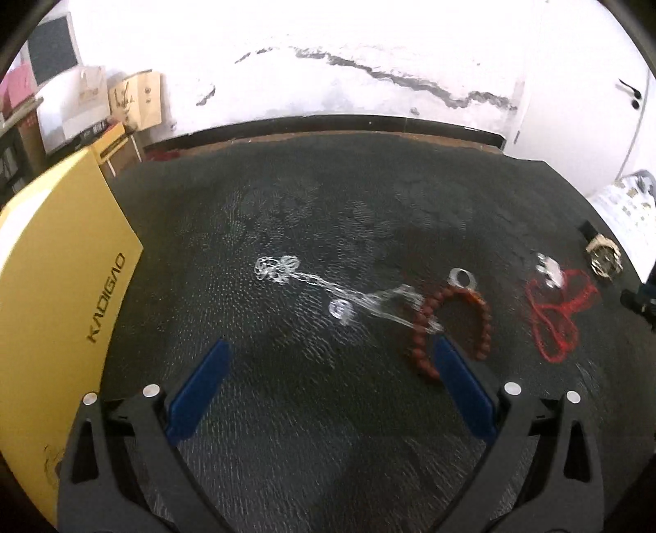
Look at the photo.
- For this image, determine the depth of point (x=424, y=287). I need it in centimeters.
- 16.5 cm, roughly.
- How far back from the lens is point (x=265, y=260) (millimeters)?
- About 175 mm.
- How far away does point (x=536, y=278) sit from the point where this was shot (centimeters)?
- Approximately 17.1 cm.
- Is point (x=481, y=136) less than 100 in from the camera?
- Yes
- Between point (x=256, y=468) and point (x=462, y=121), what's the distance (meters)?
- Straight line: 1.862 m.
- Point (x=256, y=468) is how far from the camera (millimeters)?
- 94 mm from the camera.
